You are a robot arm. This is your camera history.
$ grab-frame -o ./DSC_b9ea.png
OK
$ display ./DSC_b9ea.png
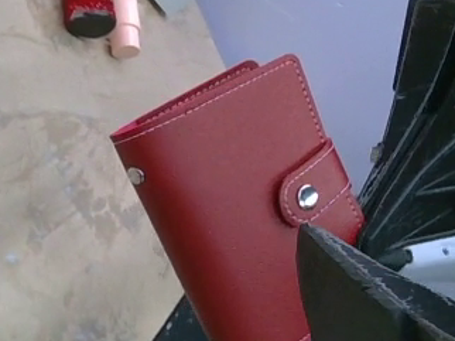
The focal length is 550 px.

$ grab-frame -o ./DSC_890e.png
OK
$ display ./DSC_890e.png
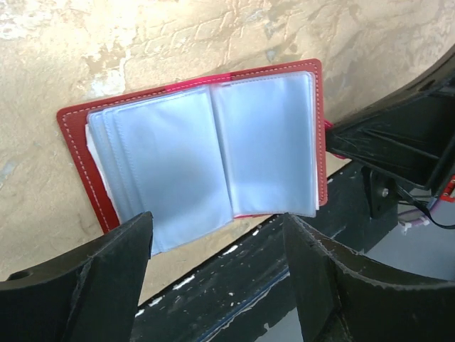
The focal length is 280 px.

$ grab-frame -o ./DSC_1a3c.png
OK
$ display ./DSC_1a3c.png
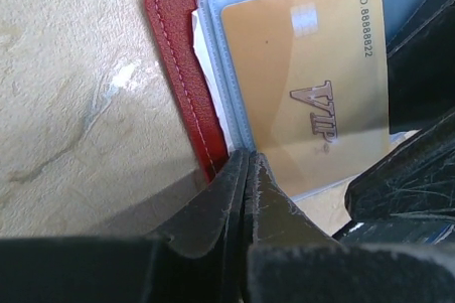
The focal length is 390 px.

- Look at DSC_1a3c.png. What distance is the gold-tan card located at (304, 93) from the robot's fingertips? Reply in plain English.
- Estimated at 3.3 cm.
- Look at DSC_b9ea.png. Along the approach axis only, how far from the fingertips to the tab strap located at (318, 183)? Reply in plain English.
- It's 5.1 cm.
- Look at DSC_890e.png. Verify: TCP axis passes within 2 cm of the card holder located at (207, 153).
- yes
